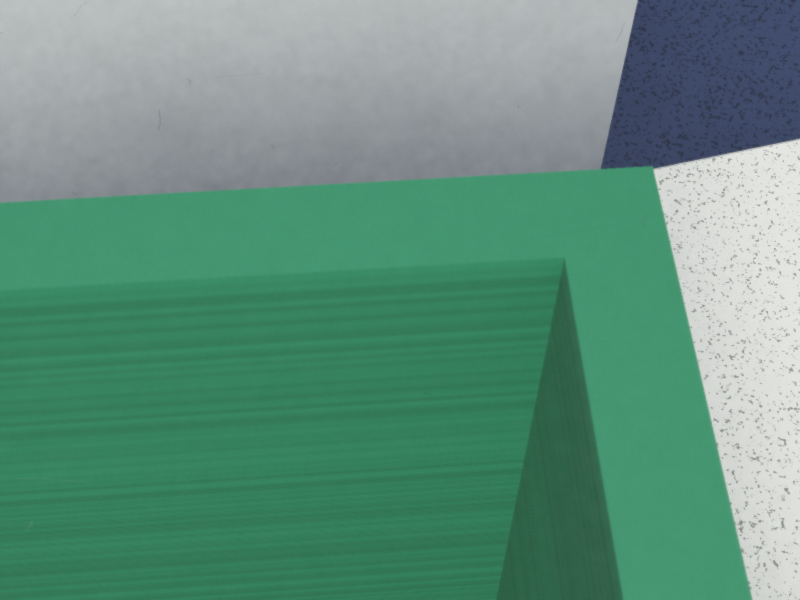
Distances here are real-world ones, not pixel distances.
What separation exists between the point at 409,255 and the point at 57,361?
1.97 inches

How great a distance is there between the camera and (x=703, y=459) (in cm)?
13.4

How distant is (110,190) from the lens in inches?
32.08

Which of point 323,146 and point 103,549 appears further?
point 323,146

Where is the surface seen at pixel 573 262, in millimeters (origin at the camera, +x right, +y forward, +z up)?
(21, 148, 5)

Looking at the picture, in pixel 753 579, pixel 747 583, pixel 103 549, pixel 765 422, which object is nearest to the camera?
pixel 747 583

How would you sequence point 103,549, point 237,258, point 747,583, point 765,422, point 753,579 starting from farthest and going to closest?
point 765,422 → point 753,579 → point 103,549 → point 237,258 → point 747,583

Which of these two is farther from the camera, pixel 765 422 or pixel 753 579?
pixel 765 422

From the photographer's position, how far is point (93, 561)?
221 millimetres

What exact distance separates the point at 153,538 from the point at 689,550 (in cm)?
11.5

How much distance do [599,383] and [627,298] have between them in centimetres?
1.2

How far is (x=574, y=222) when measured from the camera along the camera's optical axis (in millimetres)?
151

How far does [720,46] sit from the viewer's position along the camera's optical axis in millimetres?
1592

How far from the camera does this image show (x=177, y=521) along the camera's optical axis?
209 mm

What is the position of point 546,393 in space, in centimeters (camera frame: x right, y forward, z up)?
(2.0, 16.9, -1.3)

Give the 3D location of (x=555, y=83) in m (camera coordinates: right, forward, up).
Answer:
(0.107, 0.838, 0.149)

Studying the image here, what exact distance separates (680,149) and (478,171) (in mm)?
671

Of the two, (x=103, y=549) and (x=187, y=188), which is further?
(x=187, y=188)

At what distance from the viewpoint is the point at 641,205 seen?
0.152 meters

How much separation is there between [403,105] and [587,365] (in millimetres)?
691

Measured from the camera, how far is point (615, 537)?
0.423 ft

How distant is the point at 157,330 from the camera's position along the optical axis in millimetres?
156
